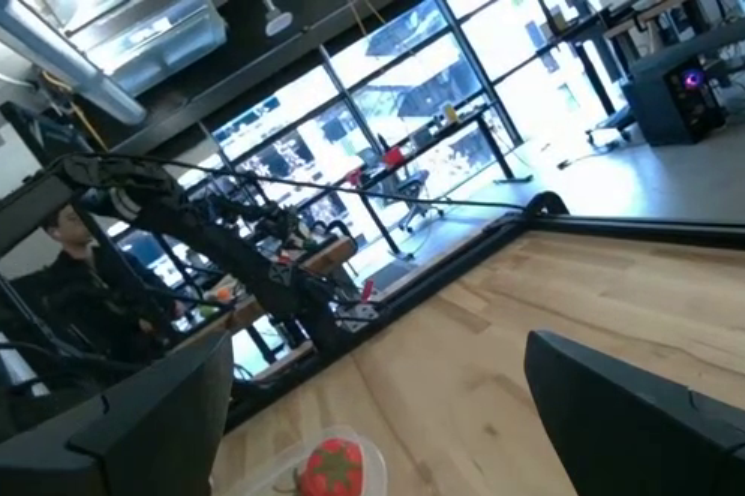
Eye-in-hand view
the red tomato at pixel 330,478 horizontal offset from tool tip = 25 millimeters to the left
the red tomato at pixel 330,478 z distance from camera = 404 millimeters
hand-cam up/down offset from the gripper's centerline to the red tomato at pixel 330,478 = 251 millimeters down
